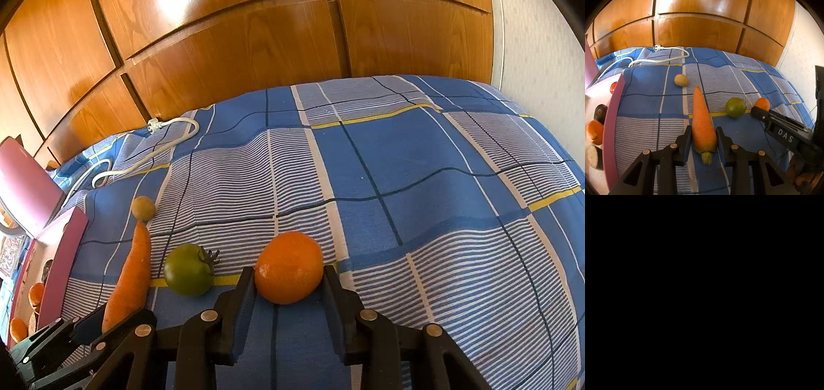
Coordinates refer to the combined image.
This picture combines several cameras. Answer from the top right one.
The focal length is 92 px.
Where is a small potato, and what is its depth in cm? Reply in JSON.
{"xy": [681, 80], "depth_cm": 16.6}
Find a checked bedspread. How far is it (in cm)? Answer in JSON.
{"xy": [644, 104], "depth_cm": 13.4}
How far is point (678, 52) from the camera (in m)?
0.26
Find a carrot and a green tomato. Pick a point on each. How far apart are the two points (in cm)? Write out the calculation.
Carrot: at (702, 120), depth: about 11.2 cm
Green tomato: at (736, 107), depth: about 12.9 cm
Gap in the image plane: about 5.1 cm
Depth gap = 12.9 - 11.2 = 1.7 cm
Total distance = sqrt(gap in the image plane^2 + depth gap^2) = sqrt(5.1^2 + 1.7^2) = 5.4 cm
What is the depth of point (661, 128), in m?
0.12
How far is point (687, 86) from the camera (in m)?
0.18
